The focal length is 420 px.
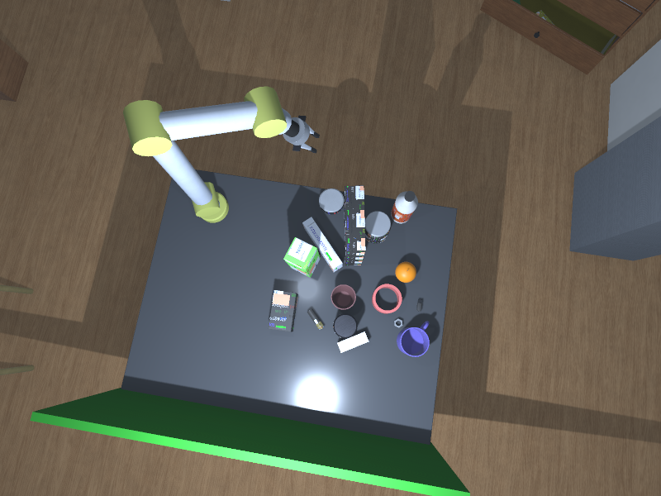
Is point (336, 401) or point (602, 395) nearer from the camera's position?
point (336, 401)

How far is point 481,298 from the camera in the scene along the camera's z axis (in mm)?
2091

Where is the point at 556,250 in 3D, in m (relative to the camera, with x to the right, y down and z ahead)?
(1.131, 0.014, 2.124)

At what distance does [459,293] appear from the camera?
2.098 meters

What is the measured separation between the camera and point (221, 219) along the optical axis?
1451mm

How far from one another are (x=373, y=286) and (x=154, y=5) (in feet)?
7.136

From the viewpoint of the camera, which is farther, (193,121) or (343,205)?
(343,205)

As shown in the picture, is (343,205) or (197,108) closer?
(197,108)

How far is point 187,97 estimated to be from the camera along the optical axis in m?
2.332

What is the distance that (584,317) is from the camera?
206.1cm

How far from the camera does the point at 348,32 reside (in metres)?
2.379

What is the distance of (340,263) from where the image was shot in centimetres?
134.2

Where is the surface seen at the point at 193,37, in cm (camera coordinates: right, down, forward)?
(-77.3, -118.9, 240.0)

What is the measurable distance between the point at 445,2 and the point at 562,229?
4.636 feet

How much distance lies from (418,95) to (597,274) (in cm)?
129.2

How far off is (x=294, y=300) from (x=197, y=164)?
1250mm

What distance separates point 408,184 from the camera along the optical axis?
2.208 metres

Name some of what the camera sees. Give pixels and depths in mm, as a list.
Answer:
- can (345, 326): 1279 mm
- box (302, 257): 1235 mm
